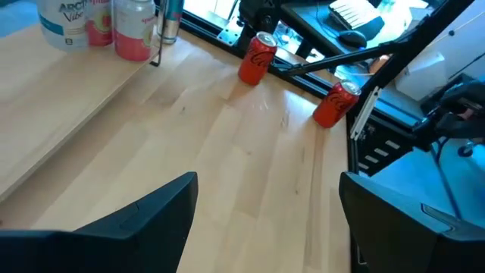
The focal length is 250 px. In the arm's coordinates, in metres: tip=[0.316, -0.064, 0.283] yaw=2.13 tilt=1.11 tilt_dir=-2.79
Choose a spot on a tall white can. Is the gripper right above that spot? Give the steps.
Tall white can: pixel (61, 12)
Spot straight below the gripper: below the picture
Offset right in the picture: about -0.246 m
Offset up in the picture: about 0.332 m
Picture right, in the arm's axes = (cos(yaw), sin(yaw)) = (cos(2.13), sin(2.13)) = (-0.531, 0.848)
Picture up, in the arm's axes = (-sin(yaw), cos(yaw)) = (-0.848, -0.531)
Move = offset right * picture right + offset up * picture up = -0.246 * (-0.531, 0.848) + 0.332 * (-0.848, -0.531) = (-0.151, -0.385) m
New position = tip + move = (0.316, -0.064) + (-0.151, -0.385) = (0.165, -0.449) m
Length of the move = sqrt((-0.151)^2 + (-0.385)^2) = 0.414 m
Lined up (within 0.02 m)? 0.414 >= 0.02, so no
